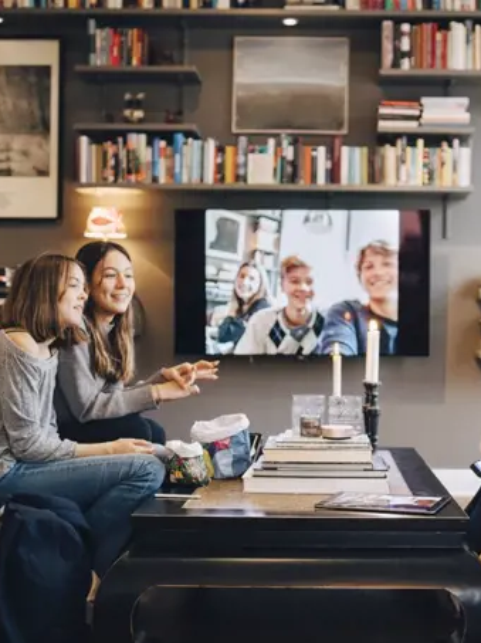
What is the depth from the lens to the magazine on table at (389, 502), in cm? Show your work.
Edges: (320, 500), (444, 506)
True span across the line of sight ≈ 26.1 cm
Span in the image = √((444 - 320)² + (506 - 500)²) = 124 px
Focal length ≈ 870 px
Depth = focal length · true span / span in the image = 870 · 26.1 / 124 = 183.1 cm
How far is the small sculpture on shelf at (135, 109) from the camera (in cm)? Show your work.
Edges: (133, 92), (133, 123)
True span across the line of sight ≈ 15.0 cm
Span in the image = 123 - 92 = 31 px
Depth = focal length · true span / span in the image = 870 · 15.0 / 31 = 421.0 cm
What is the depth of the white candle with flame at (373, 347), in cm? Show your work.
Edges: (373, 318), (371, 383)
True span across the line of sight ≈ 18.2 cm
Span in the image = √((373 - 371)² + (383 - 318)²) = 65 px
Depth = focal length · true span / span in the image = 870 · 18.2 / 65 = 243.6 cm
